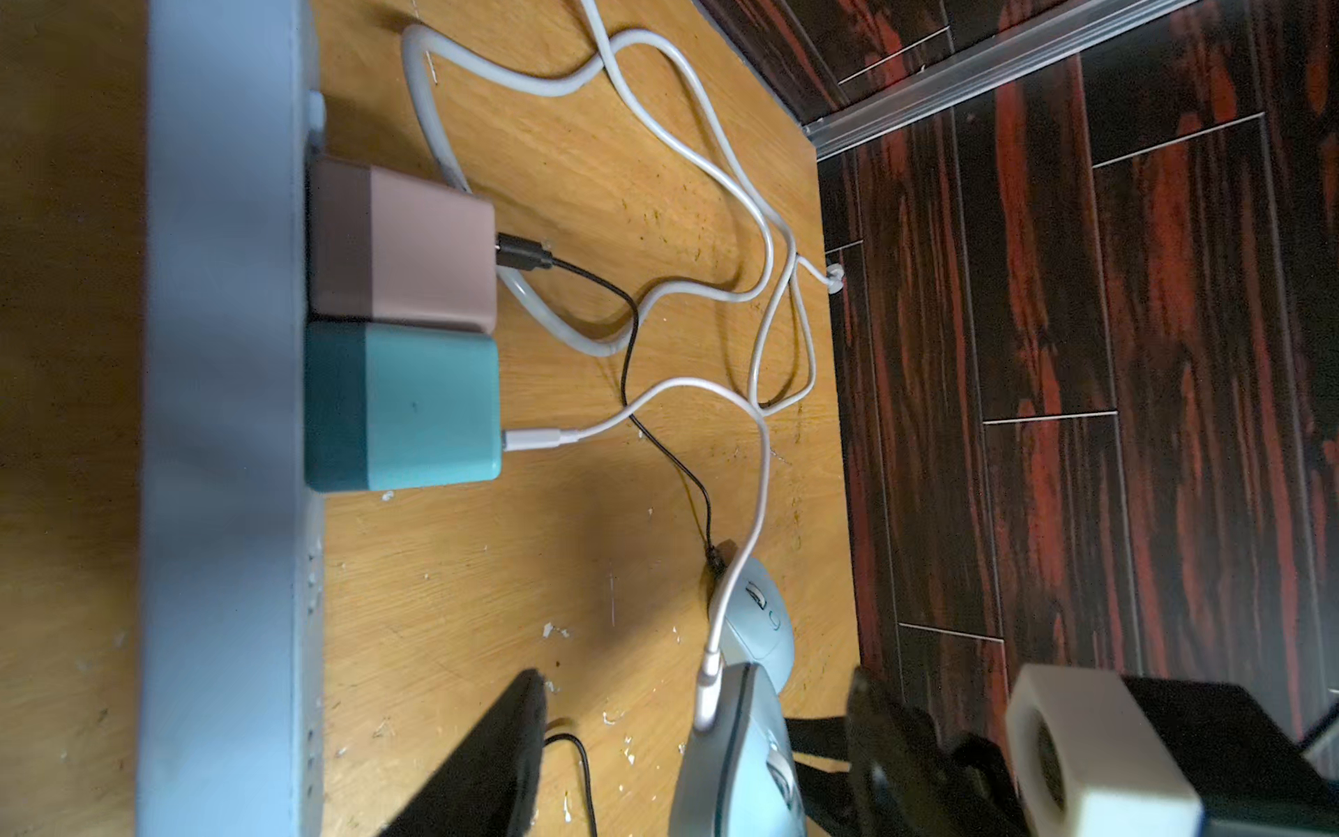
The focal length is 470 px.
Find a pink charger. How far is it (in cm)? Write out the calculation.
Position in the image: (402, 234)
Edges: (395, 322), (410, 176)
Apparent size = sqrt((410 - 395)^2 + (322 - 176)^2) = 147 px
Real size ≈ 3.9 cm
Distance = focal length * real size / apparent size = 470 * 3.9 / 147 = 12.5 cm
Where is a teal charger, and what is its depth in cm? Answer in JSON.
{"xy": [402, 388], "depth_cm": 12.3}
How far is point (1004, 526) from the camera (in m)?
0.509
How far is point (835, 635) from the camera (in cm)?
51.1
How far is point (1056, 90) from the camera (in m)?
0.469
